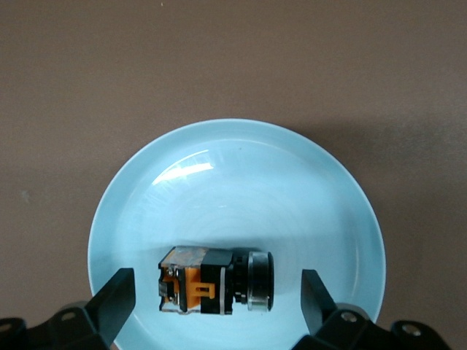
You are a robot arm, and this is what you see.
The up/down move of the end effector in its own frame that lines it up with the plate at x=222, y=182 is 2.3 in up.
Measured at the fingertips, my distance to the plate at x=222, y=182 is 2.4 in.
